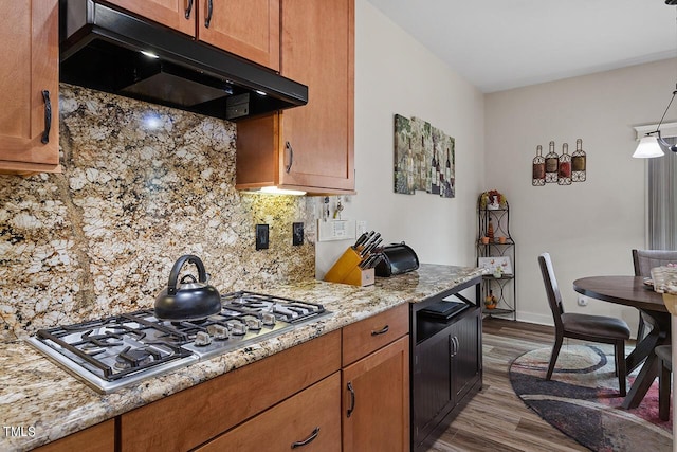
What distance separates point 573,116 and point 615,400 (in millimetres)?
2970

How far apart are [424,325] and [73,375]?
1719mm

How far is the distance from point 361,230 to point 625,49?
3077 mm

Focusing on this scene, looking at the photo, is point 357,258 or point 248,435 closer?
point 248,435

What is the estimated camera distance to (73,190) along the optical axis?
132 cm

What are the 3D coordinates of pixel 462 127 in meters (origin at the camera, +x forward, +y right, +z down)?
(4.32, 1.39, -1.10)

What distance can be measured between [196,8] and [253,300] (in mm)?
1103

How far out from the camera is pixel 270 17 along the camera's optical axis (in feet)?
5.11

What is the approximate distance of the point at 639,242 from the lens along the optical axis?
153 inches

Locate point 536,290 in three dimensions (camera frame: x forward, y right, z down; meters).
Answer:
(4.50, 2.31, 0.75)

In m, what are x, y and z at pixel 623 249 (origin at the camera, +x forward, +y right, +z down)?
(3.98, 2.93, 0.24)

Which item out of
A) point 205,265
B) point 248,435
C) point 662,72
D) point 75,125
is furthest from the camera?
point 662,72

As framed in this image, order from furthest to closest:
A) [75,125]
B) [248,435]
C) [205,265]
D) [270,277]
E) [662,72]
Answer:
1. [662,72]
2. [270,277]
3. [205,265]
4. [75,125]
5. [248,435]

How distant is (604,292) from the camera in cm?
253

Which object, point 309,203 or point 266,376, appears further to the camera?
point 309,203

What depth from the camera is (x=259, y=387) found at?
1.12 m

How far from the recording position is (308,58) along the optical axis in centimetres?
177

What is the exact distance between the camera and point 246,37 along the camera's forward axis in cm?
146

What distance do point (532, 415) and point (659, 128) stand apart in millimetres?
3164

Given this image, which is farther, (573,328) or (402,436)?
(573,328)

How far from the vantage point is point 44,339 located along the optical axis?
1.15m

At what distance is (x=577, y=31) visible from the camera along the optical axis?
3189mm

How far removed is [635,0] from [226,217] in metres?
3.17
